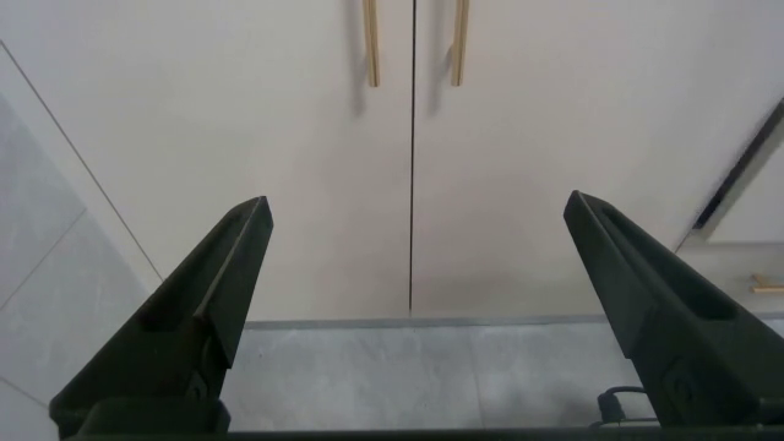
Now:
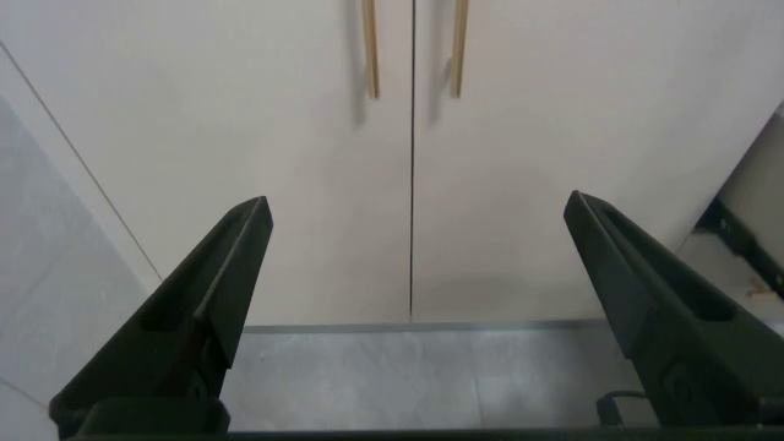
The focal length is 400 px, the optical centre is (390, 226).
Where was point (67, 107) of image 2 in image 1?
[62, 102]
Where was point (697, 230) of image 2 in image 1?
[695, 231]
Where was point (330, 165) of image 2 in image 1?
[328, 161]
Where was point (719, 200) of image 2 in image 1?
[719, 198]
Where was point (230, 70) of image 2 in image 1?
[228, 64]
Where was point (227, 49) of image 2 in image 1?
[224, 43]
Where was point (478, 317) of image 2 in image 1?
[477, 314]
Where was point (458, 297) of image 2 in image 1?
[458, 293]
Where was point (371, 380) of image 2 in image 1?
[370, 377]
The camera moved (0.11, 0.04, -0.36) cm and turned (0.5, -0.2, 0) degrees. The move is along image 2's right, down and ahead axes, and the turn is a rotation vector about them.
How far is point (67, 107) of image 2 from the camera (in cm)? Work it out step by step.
In image 1: (62, 102)
Lens distortion: small
Without the rotation = (62, 102) rotated by (-0.5, 0.2, 0) degrees = (65, 106)
Shift in x = 65 − 67 = -2 px, too small to triangulate
Estimated depth ≈ 41.4 cm
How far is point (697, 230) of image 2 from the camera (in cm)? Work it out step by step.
In image 1: (695, 231)
Lens distortion: small
Without the rotation = (695, 231) rotated by (-0.5, 0.2, 0) degrees = (697, 235)
Shift in y = 235 − 230 = 5 px, too small to triangulate
Estimated depth ≈ 54.7 cm
